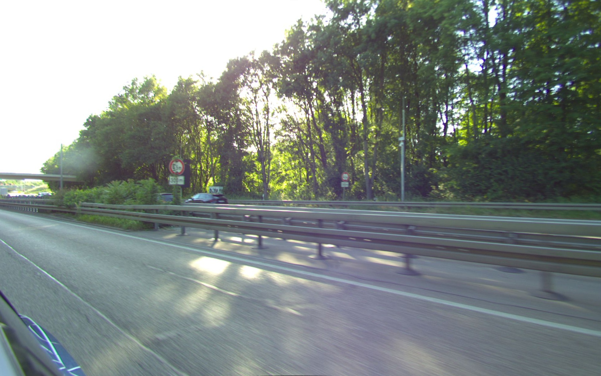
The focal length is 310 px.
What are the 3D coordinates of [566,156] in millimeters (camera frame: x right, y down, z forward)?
(15099, -1642, 17446)

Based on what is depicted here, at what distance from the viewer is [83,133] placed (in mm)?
61461

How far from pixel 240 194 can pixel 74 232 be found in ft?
83.5

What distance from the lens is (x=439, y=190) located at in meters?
26.9

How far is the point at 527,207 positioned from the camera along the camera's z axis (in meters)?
16.5

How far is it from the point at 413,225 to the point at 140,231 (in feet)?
34.7

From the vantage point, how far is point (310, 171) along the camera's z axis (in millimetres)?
39903

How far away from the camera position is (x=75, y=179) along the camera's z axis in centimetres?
7832

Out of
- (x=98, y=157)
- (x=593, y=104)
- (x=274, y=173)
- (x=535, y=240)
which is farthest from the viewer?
(x=98, y=157)

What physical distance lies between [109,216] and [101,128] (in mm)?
44778

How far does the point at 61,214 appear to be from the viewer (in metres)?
21.4

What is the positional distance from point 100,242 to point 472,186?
20967 mm

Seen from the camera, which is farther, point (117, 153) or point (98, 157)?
point (117, 153)

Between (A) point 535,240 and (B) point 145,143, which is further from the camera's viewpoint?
(B) point 145,143

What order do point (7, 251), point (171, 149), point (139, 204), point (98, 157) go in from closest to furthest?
1. point (7, 251)
2. point (139, 204)
3. point (171, 149)
4. point (98, 157)

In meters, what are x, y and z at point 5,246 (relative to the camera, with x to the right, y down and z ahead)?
(-8.83, 1.74, 9.48)

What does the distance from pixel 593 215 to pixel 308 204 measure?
1745 cm

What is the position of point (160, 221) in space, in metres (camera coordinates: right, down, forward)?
(-4.94, 1.20, 11.35)

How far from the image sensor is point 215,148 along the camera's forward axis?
1706 inches

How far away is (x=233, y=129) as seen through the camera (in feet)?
145

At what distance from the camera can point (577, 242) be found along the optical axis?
5.63 metres

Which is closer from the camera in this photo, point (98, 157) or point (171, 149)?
point (171, 149)

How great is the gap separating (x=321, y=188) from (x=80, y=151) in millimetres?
51182
